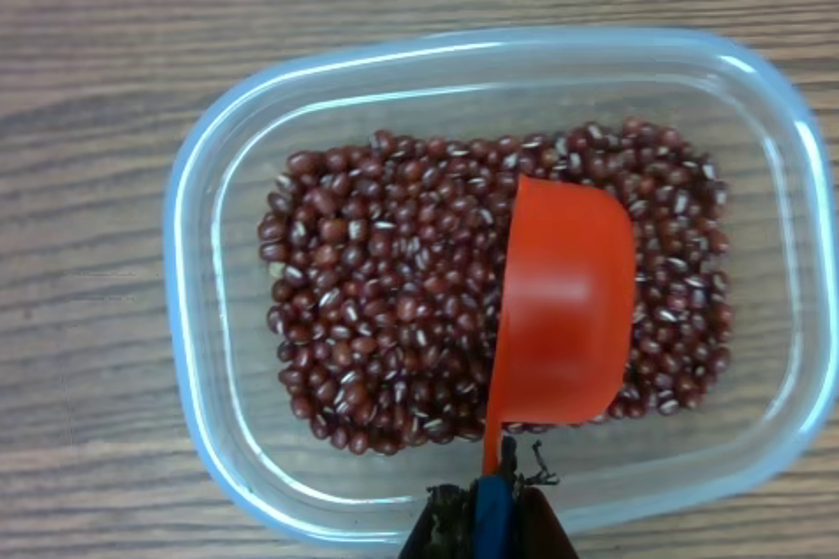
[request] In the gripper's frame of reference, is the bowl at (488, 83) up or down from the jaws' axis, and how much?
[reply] Up by 5.9 cm.
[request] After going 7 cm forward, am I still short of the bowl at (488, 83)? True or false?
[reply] True.
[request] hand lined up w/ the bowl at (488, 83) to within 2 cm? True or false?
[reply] False.
